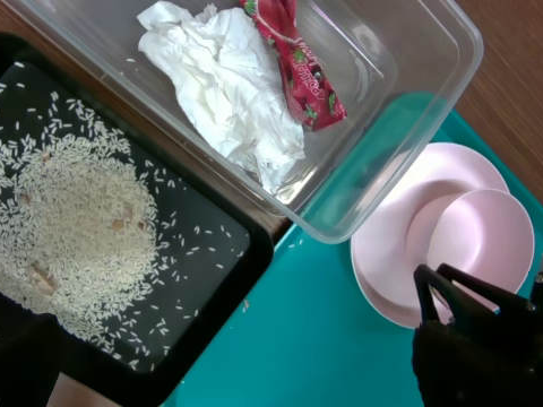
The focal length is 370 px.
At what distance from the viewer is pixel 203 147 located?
28.6 cm

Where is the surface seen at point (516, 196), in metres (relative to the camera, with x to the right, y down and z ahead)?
(0.264, -0.008, 0.419)

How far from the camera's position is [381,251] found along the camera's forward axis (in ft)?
1.244

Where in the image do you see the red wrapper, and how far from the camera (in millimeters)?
(301, 68), 284 millimeters

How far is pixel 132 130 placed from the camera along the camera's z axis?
11.90 inches

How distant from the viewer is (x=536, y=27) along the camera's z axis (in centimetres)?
41.2

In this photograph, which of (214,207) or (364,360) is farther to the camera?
(364,360)

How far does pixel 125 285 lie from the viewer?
1.029 feet

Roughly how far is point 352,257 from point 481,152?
17.4 centimetres

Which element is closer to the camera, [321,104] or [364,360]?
[321,104]

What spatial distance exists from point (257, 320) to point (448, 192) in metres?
0.233

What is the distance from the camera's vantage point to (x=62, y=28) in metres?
0.265

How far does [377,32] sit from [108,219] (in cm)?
28.9

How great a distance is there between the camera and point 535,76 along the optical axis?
0.419 meters

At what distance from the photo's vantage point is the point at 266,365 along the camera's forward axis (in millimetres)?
361

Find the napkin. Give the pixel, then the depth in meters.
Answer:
(217,79), 0.289 meters

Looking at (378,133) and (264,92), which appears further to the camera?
(378,133)

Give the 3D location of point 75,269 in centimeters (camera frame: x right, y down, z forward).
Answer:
(-16.7, 5.7, 29.9)

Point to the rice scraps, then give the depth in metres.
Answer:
[48, 227], 0.289 metres

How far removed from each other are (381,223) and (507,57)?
0.738 feet
